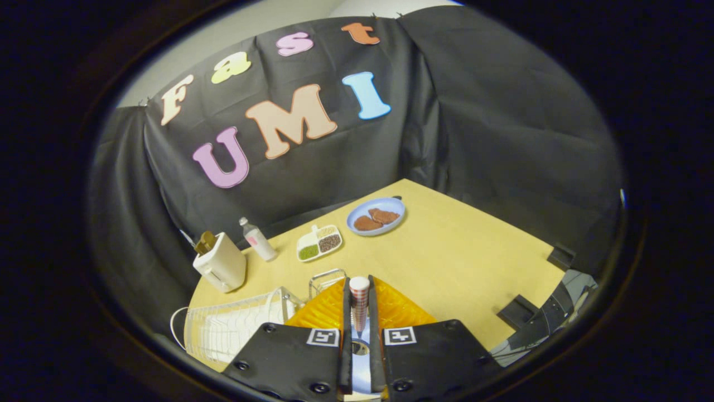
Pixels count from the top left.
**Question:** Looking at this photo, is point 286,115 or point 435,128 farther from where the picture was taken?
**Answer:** point 435,128

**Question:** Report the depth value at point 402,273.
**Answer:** 390 mm

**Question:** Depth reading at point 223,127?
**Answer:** 619 mm

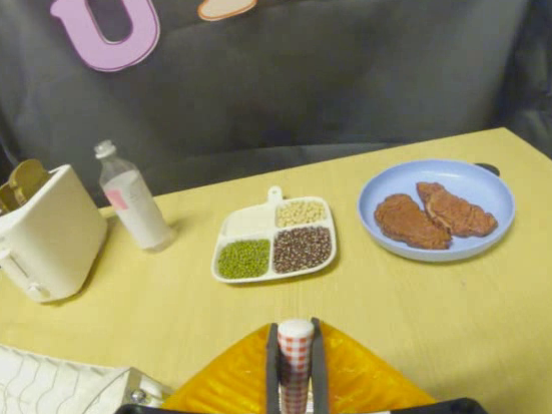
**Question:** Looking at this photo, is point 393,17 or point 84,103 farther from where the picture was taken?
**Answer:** point 84,103

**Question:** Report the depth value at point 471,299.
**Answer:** 272 mm

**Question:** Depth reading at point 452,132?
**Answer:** 655 mm

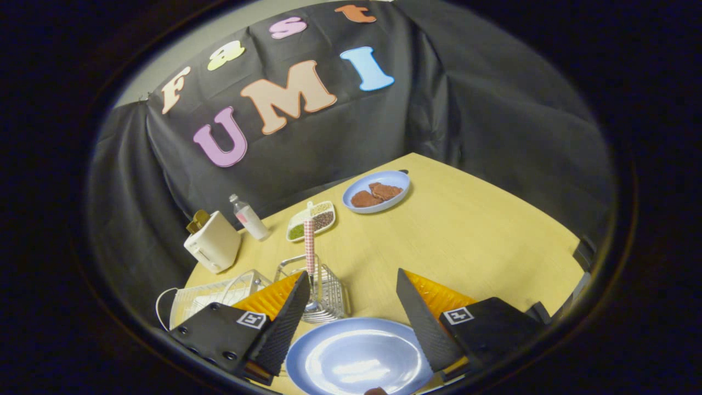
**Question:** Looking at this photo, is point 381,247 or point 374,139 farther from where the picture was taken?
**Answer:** point 374,139

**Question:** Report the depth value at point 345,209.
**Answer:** 518 mm

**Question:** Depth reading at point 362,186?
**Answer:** 581 mm

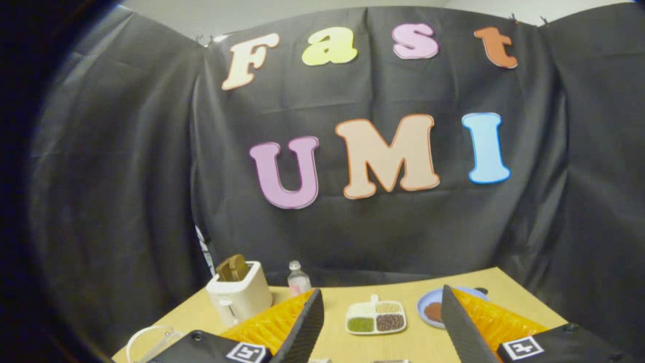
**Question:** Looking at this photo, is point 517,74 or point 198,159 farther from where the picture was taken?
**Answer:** point 198,159

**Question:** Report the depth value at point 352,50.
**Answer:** 882 mm

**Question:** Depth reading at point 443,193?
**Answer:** 799 mm

